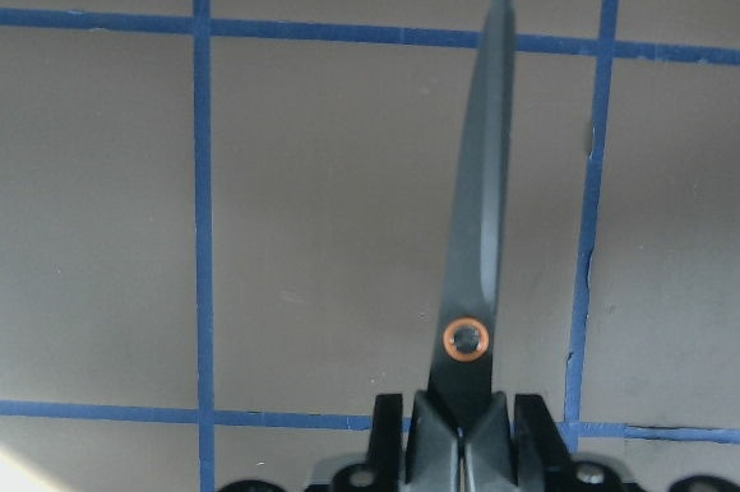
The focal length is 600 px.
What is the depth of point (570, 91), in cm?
35.9
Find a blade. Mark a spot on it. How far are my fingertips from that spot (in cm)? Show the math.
Where the fingertips would meet: pixel (461, 426), depth ≈ 15.9 cm
Blade: pixel (461, 375), depth ≈ 14.0 cm
Forward = object depth − fingertip depth = 14.0 − 15.9 = -1.9 cm
Right of the fingertips ≈ -0.1 cm
Down from the fingertips ≈ -1.7 cm
Total distance = √(forward² + right² + down²) = √((-1.9)² + (-0.1)² + (-1.7)²) = 2.6 cm
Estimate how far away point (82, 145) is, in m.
0.358
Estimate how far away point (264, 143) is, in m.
0.360
